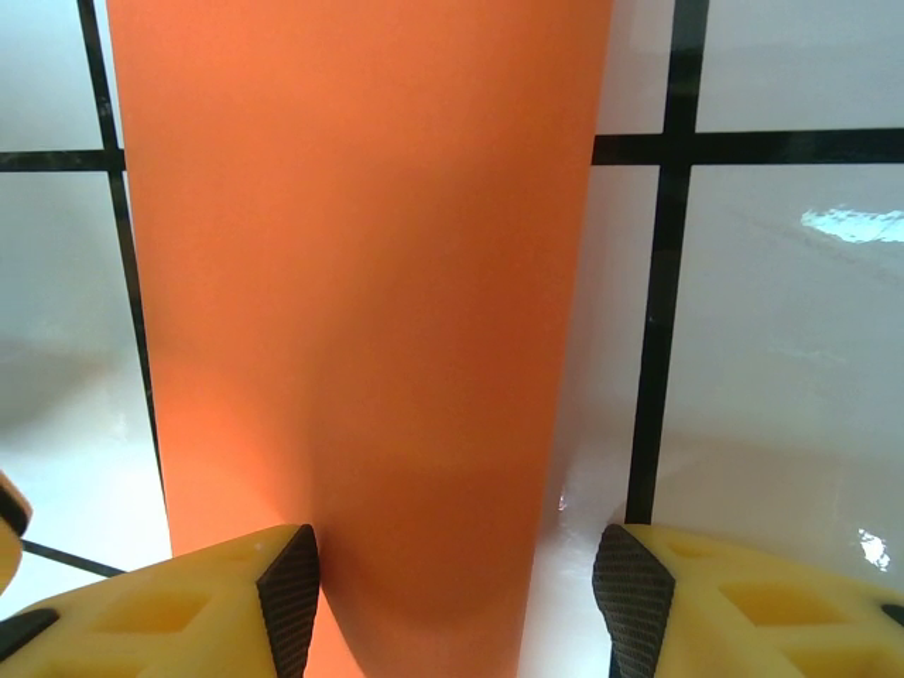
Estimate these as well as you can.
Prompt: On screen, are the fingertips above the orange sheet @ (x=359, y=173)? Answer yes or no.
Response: No

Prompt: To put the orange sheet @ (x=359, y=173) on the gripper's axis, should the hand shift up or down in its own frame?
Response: Up

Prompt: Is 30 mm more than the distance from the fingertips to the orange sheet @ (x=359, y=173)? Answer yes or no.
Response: No

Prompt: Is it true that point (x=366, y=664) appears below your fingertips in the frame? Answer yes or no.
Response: Yes

